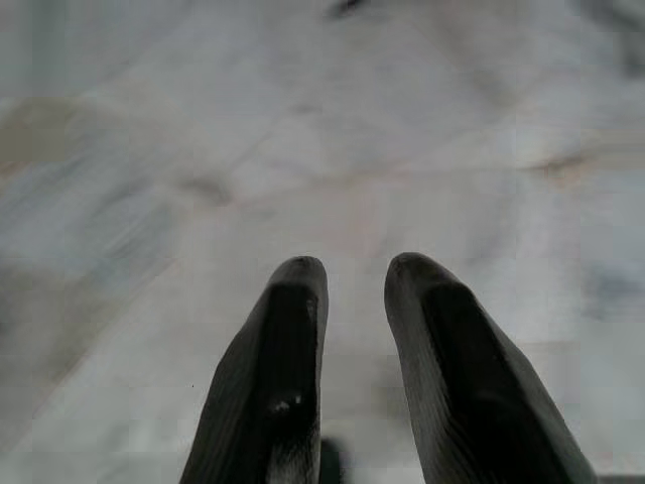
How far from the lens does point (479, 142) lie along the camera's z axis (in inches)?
32.58

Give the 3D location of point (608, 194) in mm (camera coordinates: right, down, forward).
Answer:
(570, -102, 819)

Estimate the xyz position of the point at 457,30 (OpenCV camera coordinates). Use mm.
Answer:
(286, -468, 886)

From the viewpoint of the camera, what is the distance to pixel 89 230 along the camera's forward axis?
802 mm

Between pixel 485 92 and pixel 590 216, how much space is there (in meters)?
0.33

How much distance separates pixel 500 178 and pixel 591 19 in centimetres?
45.7

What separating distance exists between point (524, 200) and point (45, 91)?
1.01 metres

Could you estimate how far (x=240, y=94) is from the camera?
0.84m

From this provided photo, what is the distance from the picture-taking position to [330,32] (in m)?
0.87

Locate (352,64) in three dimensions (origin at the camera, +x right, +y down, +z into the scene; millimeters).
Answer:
(54, -381, 857)

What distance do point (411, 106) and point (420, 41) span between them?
0.16 metres

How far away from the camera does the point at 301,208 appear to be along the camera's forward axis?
793mm

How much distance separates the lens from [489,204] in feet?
2.64

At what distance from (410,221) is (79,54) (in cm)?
78.0

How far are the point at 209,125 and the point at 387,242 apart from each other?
1.411 feet

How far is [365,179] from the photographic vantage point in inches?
31.66

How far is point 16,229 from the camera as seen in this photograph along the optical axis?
80.6 centimetres

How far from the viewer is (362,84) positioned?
2.778ft
